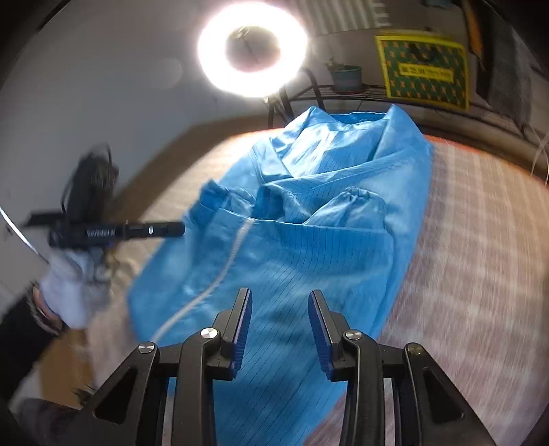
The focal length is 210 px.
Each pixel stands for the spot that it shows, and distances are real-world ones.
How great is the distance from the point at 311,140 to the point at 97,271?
0.373 meters

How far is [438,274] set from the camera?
14.1 centimetres

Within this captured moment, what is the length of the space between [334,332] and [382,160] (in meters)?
0.221

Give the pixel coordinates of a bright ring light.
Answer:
(252, 51)

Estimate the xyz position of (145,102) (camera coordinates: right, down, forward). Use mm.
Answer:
(-1505, -1568, 1705)

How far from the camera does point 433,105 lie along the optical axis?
1.600 feet

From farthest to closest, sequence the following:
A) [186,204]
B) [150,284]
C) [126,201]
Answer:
1. [126,201]
2. [186,204]
3. [150,284]

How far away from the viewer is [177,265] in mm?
253

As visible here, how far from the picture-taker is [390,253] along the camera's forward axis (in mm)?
134

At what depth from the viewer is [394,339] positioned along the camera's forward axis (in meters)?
0.127

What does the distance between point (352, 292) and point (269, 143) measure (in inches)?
12.56

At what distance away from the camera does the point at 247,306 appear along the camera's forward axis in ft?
0.336

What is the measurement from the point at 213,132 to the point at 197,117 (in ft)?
2.523

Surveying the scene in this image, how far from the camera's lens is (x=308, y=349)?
0.121 meters

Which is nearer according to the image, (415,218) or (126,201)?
(415,218)

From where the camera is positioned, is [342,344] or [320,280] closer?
[342,344]

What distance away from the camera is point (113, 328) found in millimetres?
252

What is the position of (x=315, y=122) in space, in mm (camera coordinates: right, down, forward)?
(79, -233, 372)
